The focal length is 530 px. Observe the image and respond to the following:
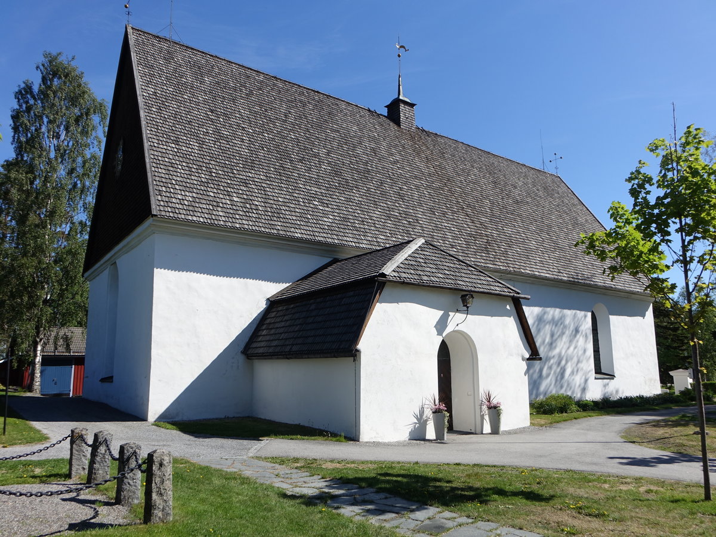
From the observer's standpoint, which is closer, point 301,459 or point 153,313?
point 301,459

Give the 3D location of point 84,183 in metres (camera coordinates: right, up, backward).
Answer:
(-15.64, 4.86, -30.34)

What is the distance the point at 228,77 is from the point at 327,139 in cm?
438

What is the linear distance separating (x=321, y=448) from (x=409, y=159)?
15511 mm

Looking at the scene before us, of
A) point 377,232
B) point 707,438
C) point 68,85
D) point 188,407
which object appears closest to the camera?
point 707,438

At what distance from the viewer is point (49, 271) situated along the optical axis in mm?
26797

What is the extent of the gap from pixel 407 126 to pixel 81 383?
2762cm

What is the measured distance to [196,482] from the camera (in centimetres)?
721

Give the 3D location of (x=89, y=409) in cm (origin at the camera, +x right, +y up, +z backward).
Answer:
(-847, -443, -1673)

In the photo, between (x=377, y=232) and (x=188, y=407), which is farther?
(x=377, y=232)

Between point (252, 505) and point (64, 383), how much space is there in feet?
115

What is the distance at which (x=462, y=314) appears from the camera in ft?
44.7

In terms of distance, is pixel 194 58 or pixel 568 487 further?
pixel 194 58

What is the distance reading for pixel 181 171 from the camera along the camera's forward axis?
15539mm

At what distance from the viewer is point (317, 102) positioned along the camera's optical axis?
22.6 meters

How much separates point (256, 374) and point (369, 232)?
5949mm

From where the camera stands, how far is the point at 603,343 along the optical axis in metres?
24.8

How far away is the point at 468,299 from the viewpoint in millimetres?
13297

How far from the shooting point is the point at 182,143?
643 inches

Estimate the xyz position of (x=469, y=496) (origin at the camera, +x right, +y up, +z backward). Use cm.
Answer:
(142, -291, -679)

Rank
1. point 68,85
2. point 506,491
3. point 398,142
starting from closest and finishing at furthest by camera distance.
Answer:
point 506,491 < point 398,142 < point 68,85

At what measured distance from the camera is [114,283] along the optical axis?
64.7ft

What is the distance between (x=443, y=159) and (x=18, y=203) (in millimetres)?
21295
